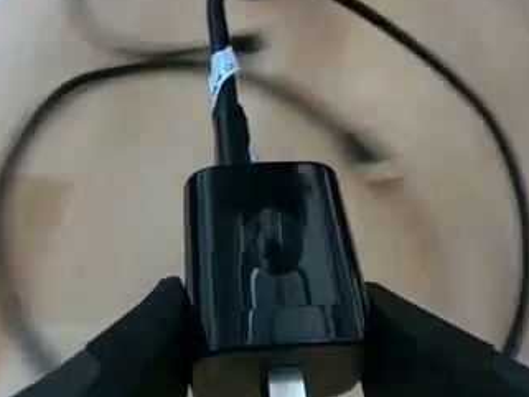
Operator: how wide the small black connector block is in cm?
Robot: 3.0 cm.
